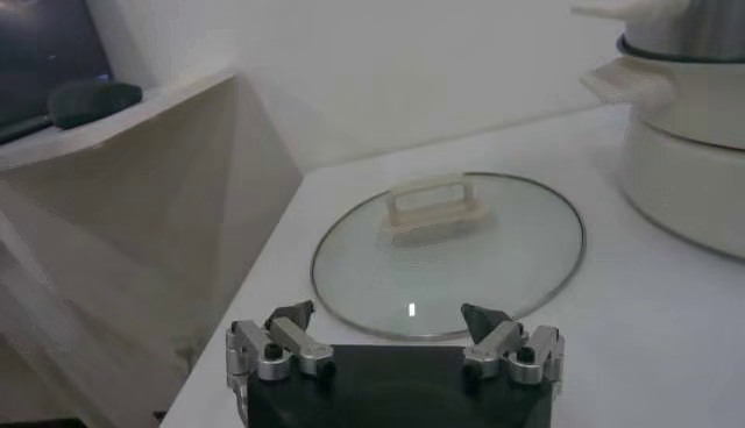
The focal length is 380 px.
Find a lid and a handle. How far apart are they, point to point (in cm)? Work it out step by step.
Lid: at (451, 241), depth ~ 39.4 cm
Handle: at (622, 81), depth ~ 29.6 cm
Gap in the image plane ~ 17.4 cm
Depth gap = 39.4 - 29.6 = 9.8 cm
Straight-line distance = sqrt(gap in the image plane**2 + depth gap**2) = sqrt(17.4**2 + 9.8**2) = 20.0 cm
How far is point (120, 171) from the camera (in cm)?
73.6
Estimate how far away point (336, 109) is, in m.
0.640
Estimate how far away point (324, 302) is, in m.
0.356
